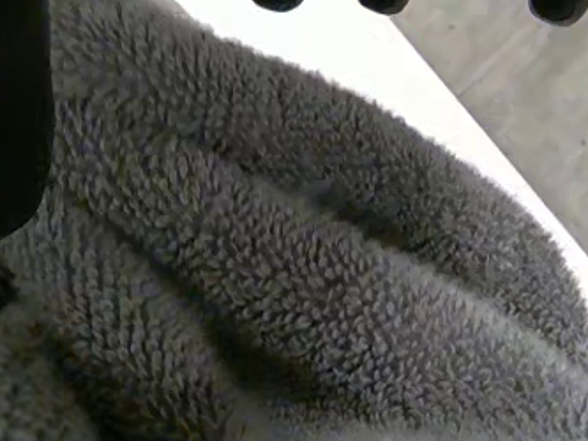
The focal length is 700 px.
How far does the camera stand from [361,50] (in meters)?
0.552

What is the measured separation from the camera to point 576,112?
56.8 cm

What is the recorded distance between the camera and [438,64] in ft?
2.086

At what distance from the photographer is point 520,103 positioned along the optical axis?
0.594 m
